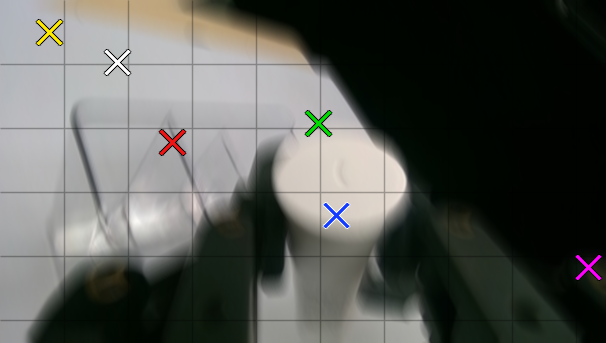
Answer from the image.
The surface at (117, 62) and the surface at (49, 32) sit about 51 millimeters from each other.
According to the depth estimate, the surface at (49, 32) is 255 millimeters from the camera.
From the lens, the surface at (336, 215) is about 75 millimeters away.
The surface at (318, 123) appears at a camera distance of 449 millimeters.
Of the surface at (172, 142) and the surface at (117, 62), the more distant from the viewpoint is the surface at (117, 62).
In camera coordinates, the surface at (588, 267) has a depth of 64 millimeters.
